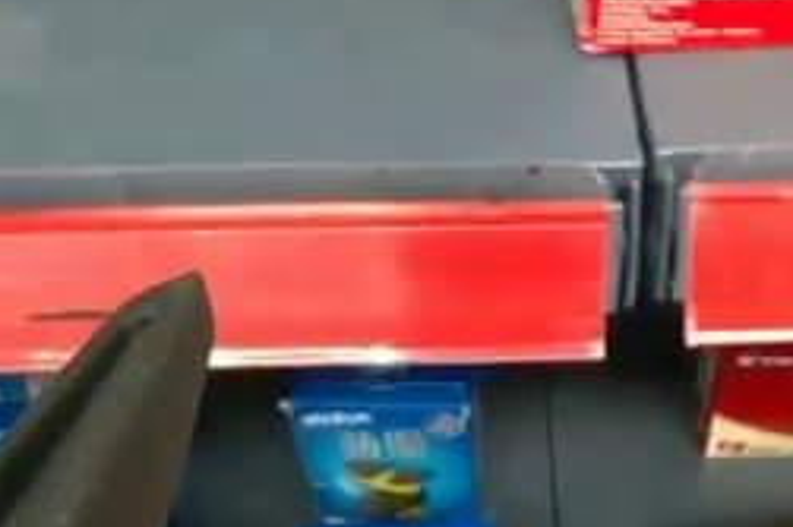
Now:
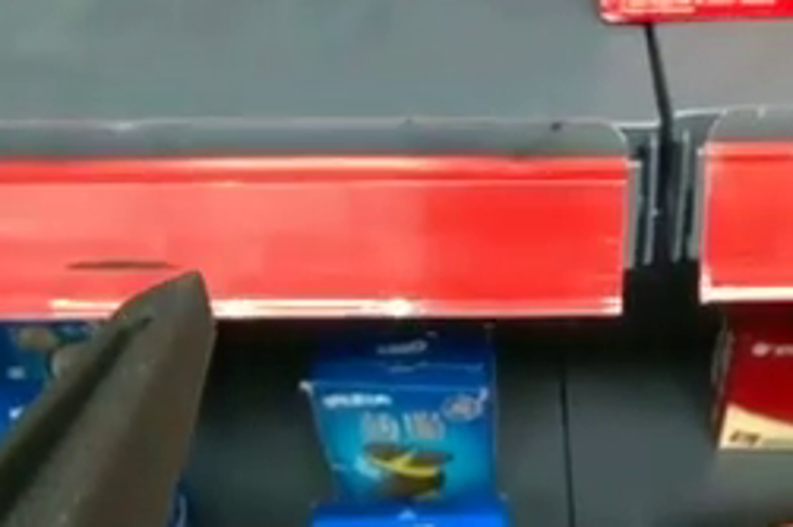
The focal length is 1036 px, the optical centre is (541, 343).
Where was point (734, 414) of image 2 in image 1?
[720, 424]
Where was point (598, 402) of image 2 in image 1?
[583, 412]
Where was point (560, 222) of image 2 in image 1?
[540, 266]
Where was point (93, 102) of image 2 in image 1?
[50, 146]
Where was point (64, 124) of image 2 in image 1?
[20, 170]
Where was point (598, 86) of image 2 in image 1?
[577, 123]
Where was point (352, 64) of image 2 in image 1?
[321, 102]
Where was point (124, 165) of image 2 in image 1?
[84, 214]
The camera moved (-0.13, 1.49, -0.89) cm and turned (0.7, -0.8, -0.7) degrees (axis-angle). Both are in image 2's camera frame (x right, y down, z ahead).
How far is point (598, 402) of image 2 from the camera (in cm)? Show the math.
Same point in image 1: (583, 412)
Lens distortion: small
Corrected for the turn = (583, 412) rotated by (-0.7, 0.8, 0.7) degrees = (597, 425)
Disparity in y = 425 − 402 = 23 px
Pixels from centre = 425 − 343 = 82 px
Depth = (focal length × move down − pixels from centre × move ahead) ÷ disparity = (1036 × 1.49 − 82 × (-0.89)) ÷ 23 = (1543.64 − (-72.98)) ÷ 23 = 1616.62 ÷ 23 = 70.3 cm
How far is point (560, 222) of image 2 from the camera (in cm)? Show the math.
Same point in image 1: (540, 266)
Lens distortion: small
Corrected for the turn = (540, 266) rotated by (-0.7, 0.8, 0.7) degrees = (555, 279)
Disparity in y = 279 − 222 = 57 px
Pixels from centre = 279 − 343 = -64 px
Depth = (focal length × move down − pixels from centre × move ahead) ÷ disparity = (1036 × 1.49 − (-64) × (-0.89)) ÷ 57 = (1543.64 − 56.96) ÷ 57 = 1486.68 ÷ 57 = 26.1 cm
